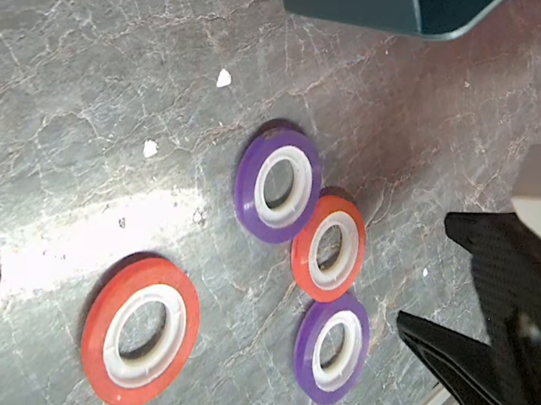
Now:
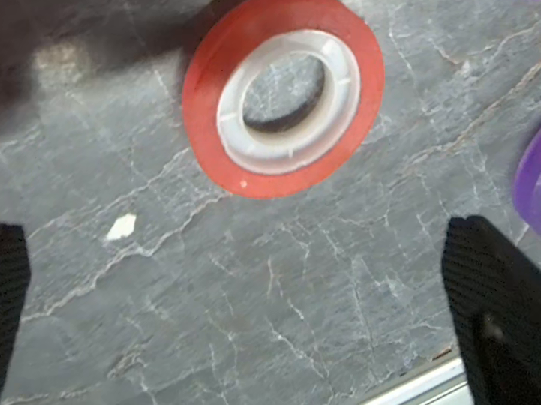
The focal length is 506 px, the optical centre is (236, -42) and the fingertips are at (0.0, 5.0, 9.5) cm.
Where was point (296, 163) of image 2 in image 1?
[151, 377]
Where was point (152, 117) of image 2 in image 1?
[62, 359]
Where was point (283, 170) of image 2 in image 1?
[143, 383]
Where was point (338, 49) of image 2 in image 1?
[172, 294]
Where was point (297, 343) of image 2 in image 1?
out of view
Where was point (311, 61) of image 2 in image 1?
[157, 304]
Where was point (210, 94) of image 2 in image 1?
[98, 337]
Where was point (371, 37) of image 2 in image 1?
[190, 283]
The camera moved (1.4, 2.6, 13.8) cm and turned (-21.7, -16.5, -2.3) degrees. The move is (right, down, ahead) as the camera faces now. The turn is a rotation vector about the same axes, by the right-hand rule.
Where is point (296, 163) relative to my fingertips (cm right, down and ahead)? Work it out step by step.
Same point in image 1: (151, 377)
Lens distortion: small, but non-square pixels can throw off triangulation
Estimated depth ≈ 13.7 cm
Right of the camera ≈ 1.6 cm
Down from the camera ≈ 5.2 cm
Offset = (right, down, depth) - fingertips = (1.6, 5.2, 13.7) - (0.0, 5.0, 9.5) = (1.6, 0.2, 4.2) cm
Between the fingers? no
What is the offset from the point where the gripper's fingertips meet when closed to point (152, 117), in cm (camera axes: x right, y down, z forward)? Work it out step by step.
Same point in image 1: (62, 359)
Lens distortion: small
Without the rotation = (62, 359) rotated by (21.7, 16.5, 2.3) degrees = (223, 95)
Parallax in x = 223 - 152 = 71 px
Pixels from centre = 223 - 236 = -13 px
Depth = (focal length * move right - pixels from centre * move ahead) / parallax = (506 * 1.4 - (-13) * 13.8) / 71 = (708.4 - (-179.4)) / 71 = 887.8 / 71 = 12.5 cm
Right of the camera ≈ -2.1 cm
Down from the camera ≈ 3.7 cm
Offset = (right, down, depth) - fingertips = (-2.1, 3.7, 12.5) - (0.0, 5.0, 9.5) = (-2.1, -1.3, 3.0) cm
Between the fingers? no
